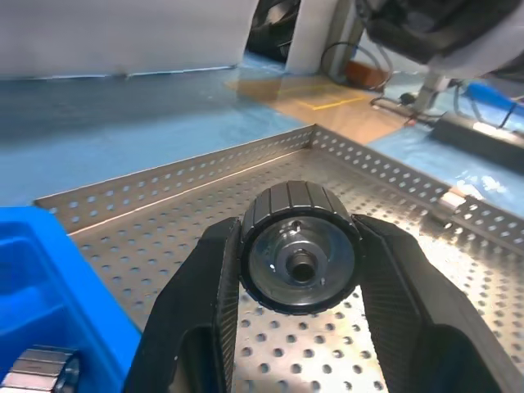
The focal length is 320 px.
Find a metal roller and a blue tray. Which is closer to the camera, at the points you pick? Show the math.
Metal roller: pixel (300, 254), depth ≈ 9.3 cm
Blue tray: pixel (83, 318), depth ≈ 16.3 cm
Comparison: 9.3 < 16.3
Closer: metal roller
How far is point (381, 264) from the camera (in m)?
0.082
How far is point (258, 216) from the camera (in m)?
0.097
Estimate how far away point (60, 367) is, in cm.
15.2
